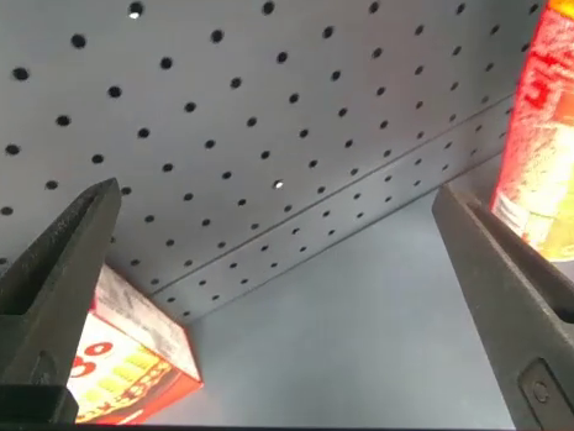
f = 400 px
depth to the spot at pixel (549, 385) ... 3.3 inches.
viewer distance to the small red box seen at (127, 356) ... 8.1 inches.
farther object (the spot at pixel (490, 318) | the spot at pixel (116, 261)) ... The spot at pixel (116, 261).
the spot at pixel (243, 277) distance to camera ... 11.6 inches.
the spot at pixel (105, 21)/the spot at pixel (343, 177) closer to camera ... The spot at pixel (105, 21).
the spot at pixel (406, 196) depth (from camera) ... 12.6 inches.
